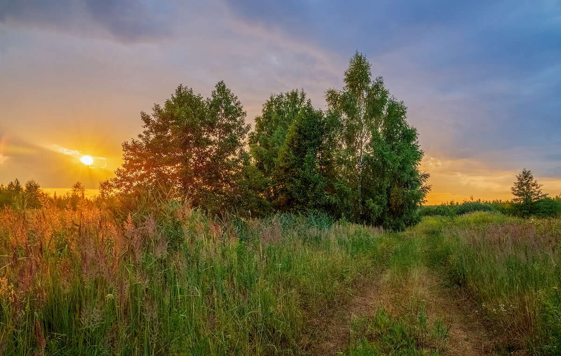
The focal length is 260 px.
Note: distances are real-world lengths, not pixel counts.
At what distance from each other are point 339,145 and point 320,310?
1791cm

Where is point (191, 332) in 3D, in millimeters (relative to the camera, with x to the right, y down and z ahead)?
(-1113, 1937, 3266)

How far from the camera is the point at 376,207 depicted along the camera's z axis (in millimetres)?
19984

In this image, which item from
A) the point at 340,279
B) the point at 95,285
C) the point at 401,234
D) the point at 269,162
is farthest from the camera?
the point at 269,162

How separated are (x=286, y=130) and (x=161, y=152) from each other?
14164mm

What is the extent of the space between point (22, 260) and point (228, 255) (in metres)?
2.74

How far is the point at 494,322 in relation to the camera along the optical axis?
14.8 feet

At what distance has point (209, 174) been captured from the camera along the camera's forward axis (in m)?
20.1

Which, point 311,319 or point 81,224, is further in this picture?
point 311,319

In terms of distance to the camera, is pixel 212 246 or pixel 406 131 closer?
pixel 212 246

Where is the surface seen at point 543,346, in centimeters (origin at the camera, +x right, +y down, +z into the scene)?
(341, 219, 339)

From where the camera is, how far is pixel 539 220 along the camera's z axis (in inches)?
395

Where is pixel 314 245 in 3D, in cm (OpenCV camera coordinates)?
(110, 218, 851)

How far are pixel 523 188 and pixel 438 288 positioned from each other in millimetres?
26701

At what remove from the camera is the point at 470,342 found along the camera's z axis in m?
4.04

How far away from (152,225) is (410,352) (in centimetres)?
392

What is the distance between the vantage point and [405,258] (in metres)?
9.12

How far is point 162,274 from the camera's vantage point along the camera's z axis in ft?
12.5

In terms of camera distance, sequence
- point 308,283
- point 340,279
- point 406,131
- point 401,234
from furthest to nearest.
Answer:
1. point 406,131
2. point 401,234
3. point 340,279
4. point 308,283

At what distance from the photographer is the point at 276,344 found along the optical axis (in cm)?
363

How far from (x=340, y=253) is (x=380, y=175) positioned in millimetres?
14689

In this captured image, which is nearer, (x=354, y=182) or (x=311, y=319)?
(x=311, y=319)

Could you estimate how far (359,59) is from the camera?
22266mm
